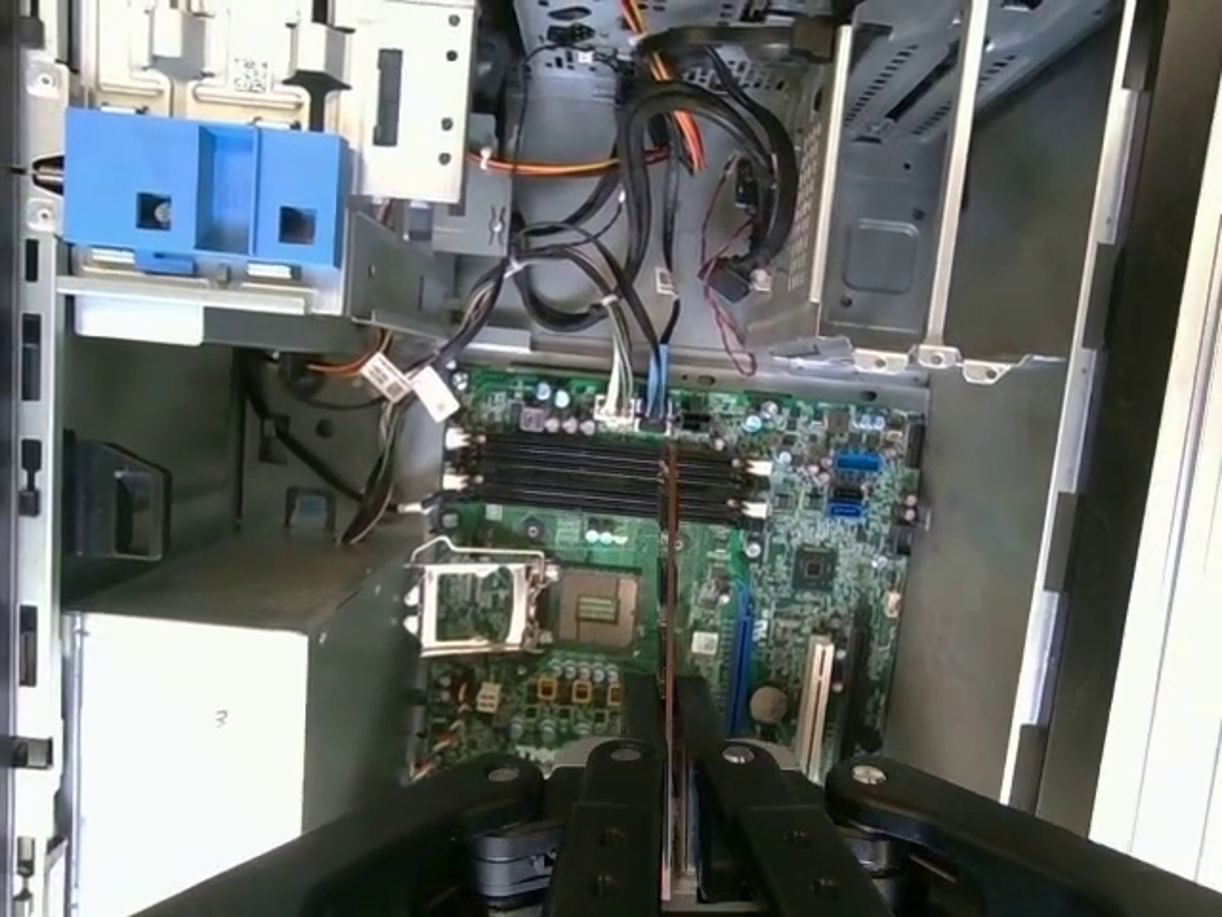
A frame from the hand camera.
To grasp the blue drive bracket at (167, 190), the gripper must open about 4.0 cm.
The true length of the blue drive bracket at (167, 190), not its pixel size, is 8.3 cm.
